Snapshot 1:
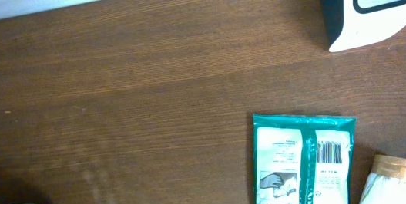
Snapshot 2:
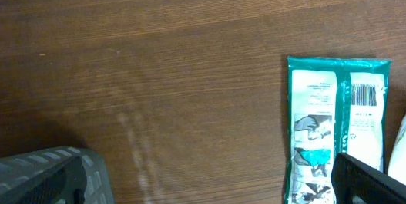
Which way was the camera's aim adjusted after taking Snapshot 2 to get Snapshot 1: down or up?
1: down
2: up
2
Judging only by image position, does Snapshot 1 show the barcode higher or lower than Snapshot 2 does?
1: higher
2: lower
2
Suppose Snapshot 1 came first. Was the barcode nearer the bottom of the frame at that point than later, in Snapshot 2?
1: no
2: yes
2
